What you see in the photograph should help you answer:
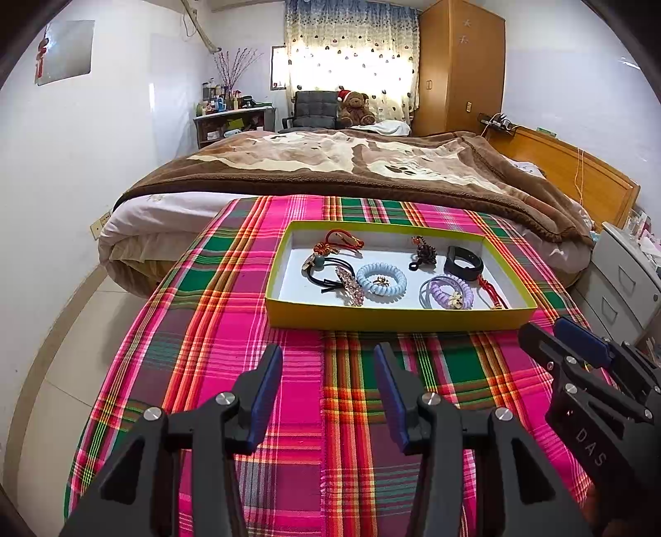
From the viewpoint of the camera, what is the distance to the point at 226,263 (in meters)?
0.293

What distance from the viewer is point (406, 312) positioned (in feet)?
0.659

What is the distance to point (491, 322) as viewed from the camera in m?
0.211

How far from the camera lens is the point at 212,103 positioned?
1.836m

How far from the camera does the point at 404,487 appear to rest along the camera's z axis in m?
0.119

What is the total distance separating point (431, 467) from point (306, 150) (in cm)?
115.3

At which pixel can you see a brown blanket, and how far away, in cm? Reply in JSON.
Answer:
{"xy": [351, 165], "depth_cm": 86.5}

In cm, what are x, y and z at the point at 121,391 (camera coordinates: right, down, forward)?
(-17.5, 9.2, 15.0)

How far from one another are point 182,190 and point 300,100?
2151 mm

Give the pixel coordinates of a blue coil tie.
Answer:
[380, 279]

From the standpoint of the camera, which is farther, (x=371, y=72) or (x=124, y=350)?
(x=371, y=72)

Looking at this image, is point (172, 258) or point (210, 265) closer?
point (210, 265)

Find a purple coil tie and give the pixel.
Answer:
(448, 292)

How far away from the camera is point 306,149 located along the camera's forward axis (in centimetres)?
101.9

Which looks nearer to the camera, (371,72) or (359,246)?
(359,246)

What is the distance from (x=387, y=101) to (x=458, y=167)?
1.580 metres

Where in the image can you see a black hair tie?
(326, 272)

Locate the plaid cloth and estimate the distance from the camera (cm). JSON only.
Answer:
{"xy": [231, 330], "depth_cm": 21.6}

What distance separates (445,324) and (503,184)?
44.08 inches

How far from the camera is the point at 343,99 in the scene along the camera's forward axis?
2.020 m

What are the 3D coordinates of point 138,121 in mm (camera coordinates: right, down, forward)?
(-1256, -1086, 1075)

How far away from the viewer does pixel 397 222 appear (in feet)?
1.295

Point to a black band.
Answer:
(463, 263)
